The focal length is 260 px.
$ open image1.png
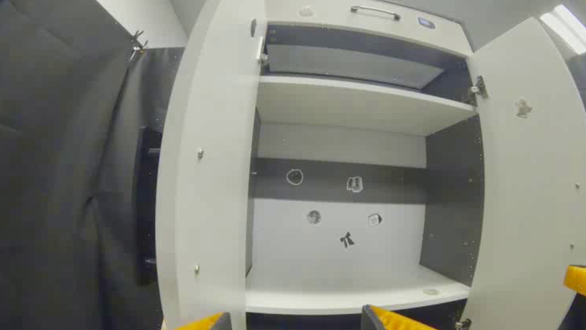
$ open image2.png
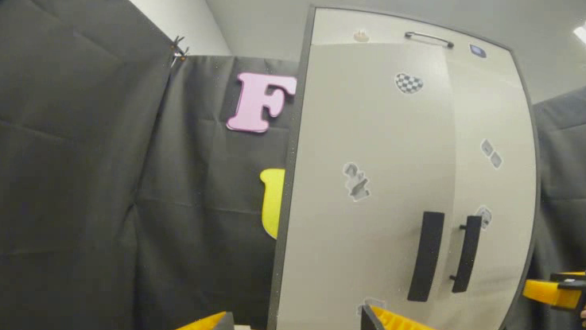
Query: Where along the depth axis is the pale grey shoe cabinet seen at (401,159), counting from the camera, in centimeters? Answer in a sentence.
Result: That's 41.4 centimeters.
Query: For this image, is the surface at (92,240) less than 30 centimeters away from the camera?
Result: No
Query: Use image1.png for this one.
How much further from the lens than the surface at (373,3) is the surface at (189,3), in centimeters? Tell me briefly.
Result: Roughly 116.7 centimeters farther from the camera.
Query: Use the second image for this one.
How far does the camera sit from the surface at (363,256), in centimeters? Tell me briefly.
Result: Somewhere near 39.7 centimeters.
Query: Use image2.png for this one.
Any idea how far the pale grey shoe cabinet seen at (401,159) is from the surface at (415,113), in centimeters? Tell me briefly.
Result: About 10.4 centimeters, straight-line.
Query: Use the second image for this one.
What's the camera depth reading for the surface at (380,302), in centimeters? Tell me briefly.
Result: 37.2 centimeters from the camera.
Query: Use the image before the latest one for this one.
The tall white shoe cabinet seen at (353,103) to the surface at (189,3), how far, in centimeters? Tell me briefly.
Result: Close to 209.3 centimeters.
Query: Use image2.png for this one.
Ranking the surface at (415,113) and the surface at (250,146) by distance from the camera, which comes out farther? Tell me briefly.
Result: The surface at (250,146).
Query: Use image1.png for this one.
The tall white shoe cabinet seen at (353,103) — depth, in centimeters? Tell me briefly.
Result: 50.4 centimeters from the camera.
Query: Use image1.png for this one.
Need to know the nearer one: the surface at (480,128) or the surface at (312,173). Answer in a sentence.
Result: The surface at (480,128) is nearer.
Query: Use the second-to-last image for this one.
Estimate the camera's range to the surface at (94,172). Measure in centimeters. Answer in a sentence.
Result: The camera is 76.7 centimeters from the surface at (94,172).
